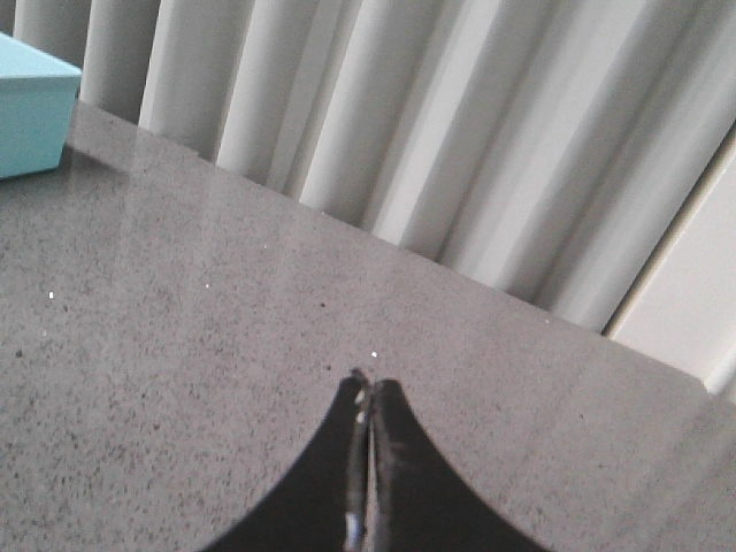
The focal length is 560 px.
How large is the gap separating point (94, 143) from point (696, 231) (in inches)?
26.81

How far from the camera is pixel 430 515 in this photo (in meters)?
0.068

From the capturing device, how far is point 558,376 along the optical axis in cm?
55.1

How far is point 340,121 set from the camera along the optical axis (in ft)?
2.231

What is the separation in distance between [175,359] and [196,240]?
18.0 centimetres

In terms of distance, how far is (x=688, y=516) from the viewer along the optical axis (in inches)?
16.94

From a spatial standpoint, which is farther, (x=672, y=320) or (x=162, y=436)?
(x=672, y=320)

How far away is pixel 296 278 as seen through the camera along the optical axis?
54.4 cm

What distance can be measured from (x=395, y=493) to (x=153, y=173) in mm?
639

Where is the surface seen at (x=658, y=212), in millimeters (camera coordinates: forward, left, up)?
(618, -311, 56)

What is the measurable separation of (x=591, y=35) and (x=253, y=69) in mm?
386

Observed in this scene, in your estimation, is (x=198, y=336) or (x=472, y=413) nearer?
(x=198, y=336)

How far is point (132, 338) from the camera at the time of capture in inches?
15.52

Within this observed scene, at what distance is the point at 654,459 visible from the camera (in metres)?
0.483

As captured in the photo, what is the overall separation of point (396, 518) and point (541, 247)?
2.134ft

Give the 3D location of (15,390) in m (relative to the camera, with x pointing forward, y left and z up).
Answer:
(0.324, 0.203, -0.072)

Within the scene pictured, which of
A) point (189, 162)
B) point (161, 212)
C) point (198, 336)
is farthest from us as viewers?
point (189, 162)

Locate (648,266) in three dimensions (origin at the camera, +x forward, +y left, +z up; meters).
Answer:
(0.653, -0.317, -0.003)

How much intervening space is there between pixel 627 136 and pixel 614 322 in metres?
0.219

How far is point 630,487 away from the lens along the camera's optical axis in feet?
1.442

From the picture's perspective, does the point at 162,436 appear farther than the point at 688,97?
No

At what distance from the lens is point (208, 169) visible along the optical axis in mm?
711

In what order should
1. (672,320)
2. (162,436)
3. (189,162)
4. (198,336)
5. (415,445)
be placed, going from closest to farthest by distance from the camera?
(415,445) → (162,436) → (198,336) → (672,320) → (189,162)
